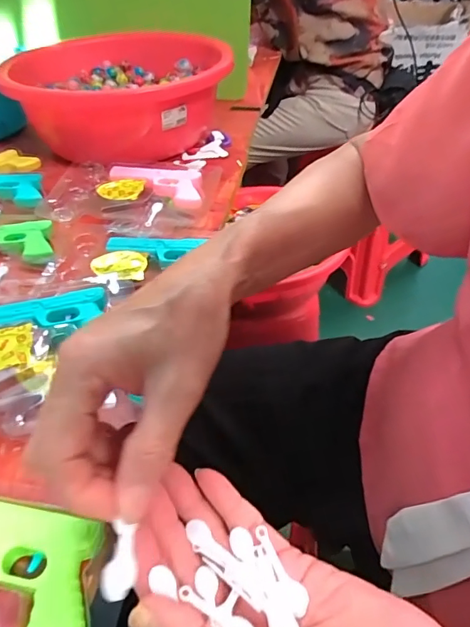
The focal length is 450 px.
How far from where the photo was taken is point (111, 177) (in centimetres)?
50.8

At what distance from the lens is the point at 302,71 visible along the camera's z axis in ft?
3.249

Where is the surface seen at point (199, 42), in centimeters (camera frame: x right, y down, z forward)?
(-5.6, -42.7, 66.7)

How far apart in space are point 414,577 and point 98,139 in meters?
0.517

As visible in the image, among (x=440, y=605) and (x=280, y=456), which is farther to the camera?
(x=280, y=456)

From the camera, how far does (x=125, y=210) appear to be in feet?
1.530

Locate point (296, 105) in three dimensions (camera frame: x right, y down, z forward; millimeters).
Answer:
(146, -496, 1033)

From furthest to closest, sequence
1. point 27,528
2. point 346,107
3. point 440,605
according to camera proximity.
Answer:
point 346,107
point 440,605
point 27,528

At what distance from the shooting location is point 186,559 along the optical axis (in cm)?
23.4

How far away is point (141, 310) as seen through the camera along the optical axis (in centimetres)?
21.7

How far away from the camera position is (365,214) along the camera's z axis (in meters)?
0.370

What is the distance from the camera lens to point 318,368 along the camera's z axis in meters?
0.498

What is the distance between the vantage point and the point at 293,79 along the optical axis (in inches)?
40.17

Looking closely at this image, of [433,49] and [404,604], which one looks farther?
[433,49]

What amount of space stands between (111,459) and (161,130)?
0.445 m

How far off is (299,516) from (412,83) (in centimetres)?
102.7

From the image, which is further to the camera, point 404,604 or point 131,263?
point 131,263

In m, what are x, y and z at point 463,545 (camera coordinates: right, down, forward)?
(0.125, 0.126, 0.264)

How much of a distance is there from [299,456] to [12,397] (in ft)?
0.937

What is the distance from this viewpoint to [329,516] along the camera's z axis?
459 millimetres

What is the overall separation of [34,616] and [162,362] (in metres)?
0.141

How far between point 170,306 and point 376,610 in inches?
6.13

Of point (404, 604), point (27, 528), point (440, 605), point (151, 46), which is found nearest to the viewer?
point (404, 604)
